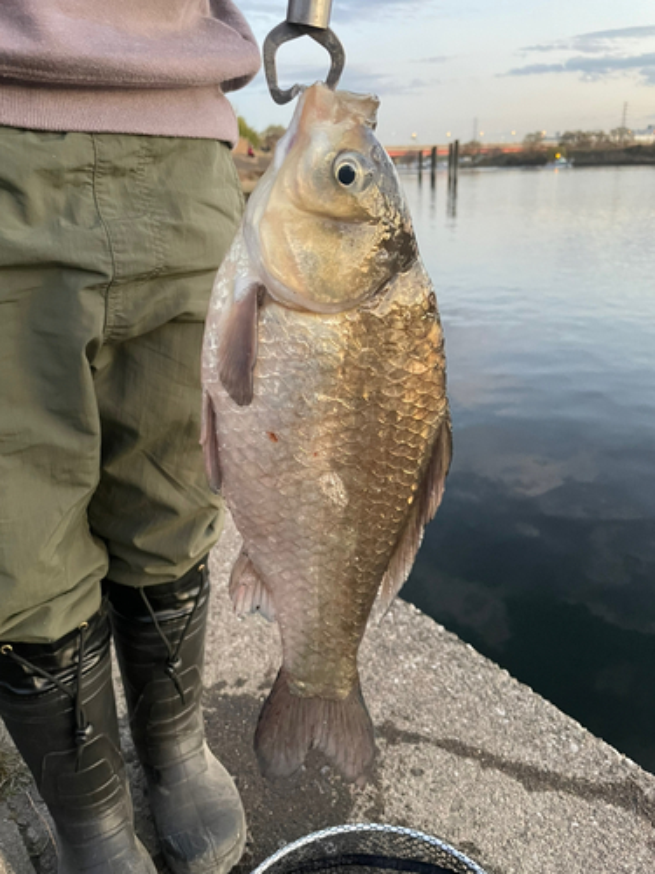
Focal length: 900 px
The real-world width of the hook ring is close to 4.2 centimetres.
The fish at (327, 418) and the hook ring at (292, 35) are 20.7 centimetres apart.
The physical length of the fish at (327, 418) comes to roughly 39.7 centimetres.
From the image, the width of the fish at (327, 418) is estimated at 13.9 centimetres.
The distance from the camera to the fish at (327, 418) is 51.8 centimetres.
